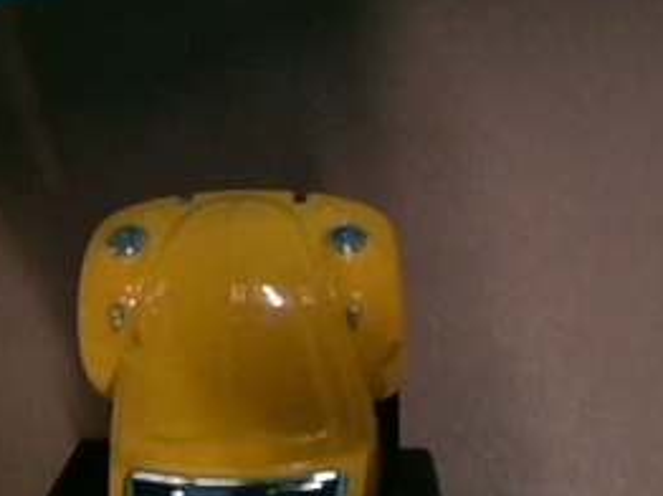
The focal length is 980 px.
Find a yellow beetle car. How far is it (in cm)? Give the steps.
Position in the image: (241, 312)
Edges: (112, 477), (378, 477)
Apparent span = 378 - 112 = 266 px
Actual span ~ 3.6 cm
Distance = focal length * actual span / apparent span = 980 * 3.6 / 266 = 13.3 cm
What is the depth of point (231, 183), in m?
0.191
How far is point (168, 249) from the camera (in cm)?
14.1
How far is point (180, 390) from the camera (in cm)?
13.4
